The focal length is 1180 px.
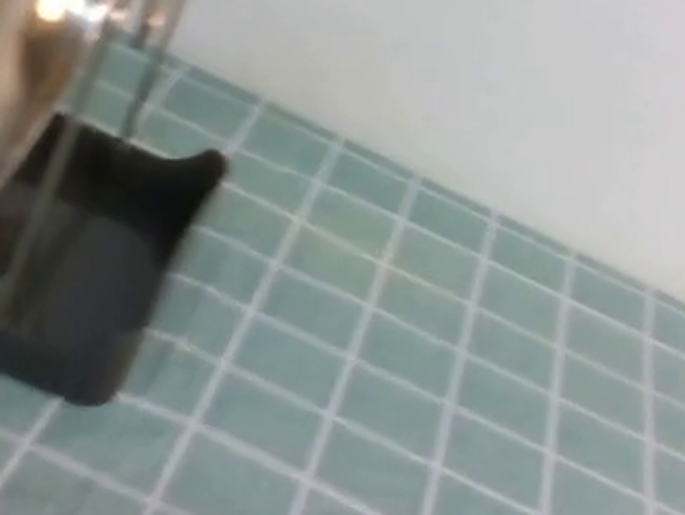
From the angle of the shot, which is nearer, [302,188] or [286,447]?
[286,447]

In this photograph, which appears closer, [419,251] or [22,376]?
[22,376]

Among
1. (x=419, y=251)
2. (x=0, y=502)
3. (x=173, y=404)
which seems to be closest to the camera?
(x=0, y=502)

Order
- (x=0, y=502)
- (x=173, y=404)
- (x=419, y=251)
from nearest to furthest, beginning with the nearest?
(x=0, y=502) < (x=173, y=404) < (x=419, y=251)

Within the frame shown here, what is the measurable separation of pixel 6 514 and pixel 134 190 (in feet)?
0.61

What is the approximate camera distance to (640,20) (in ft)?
1.96

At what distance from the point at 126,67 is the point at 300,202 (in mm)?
122

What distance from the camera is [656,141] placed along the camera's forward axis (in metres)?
0.63

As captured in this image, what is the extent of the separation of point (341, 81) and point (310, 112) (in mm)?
27

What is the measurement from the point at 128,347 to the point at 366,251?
18.4cm

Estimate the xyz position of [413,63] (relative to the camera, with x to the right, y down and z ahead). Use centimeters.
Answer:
(3.9, -10.5, 63.8)

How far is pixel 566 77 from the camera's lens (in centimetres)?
62.2

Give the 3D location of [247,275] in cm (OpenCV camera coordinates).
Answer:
(-4.3, 0.8, 53.3)

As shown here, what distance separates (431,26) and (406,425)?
232 mm

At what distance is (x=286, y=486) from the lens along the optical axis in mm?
444

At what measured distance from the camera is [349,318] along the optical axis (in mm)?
538

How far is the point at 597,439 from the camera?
1.775 feet

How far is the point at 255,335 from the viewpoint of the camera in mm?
503

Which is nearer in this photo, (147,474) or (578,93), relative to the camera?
(147,474)

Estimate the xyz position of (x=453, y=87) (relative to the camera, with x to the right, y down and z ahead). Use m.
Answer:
(0.060, -0.092, 0.639)

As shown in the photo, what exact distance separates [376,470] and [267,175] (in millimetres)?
190

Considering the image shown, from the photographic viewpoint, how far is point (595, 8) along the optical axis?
1.969 feet

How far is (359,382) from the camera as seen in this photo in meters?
0.51
